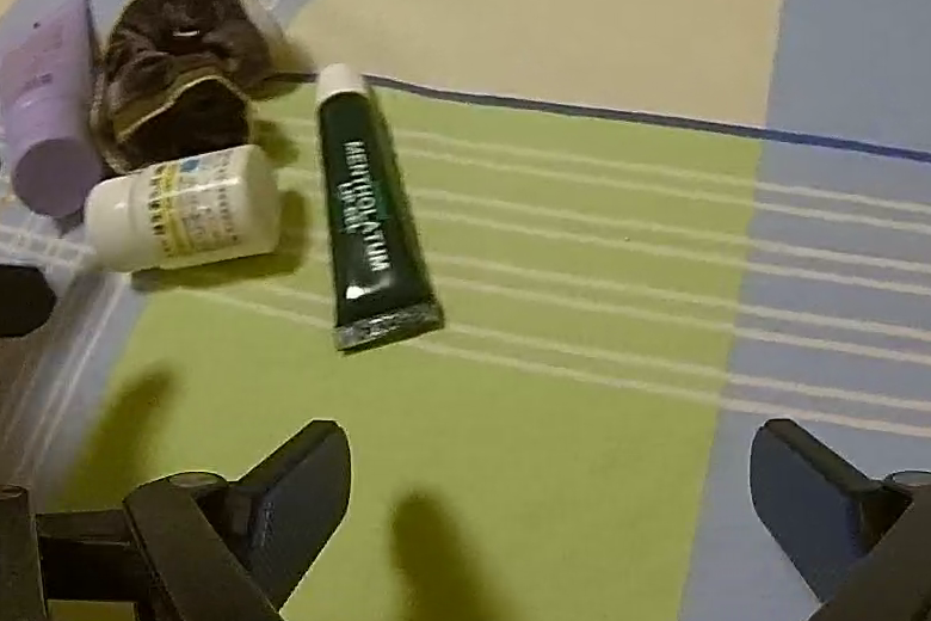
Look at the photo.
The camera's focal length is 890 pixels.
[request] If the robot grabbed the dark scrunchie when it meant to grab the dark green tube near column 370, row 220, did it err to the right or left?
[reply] Left
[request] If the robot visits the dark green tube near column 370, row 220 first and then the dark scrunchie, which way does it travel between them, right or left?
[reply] Left
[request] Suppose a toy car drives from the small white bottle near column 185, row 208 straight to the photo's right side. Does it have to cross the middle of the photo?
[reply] Yes
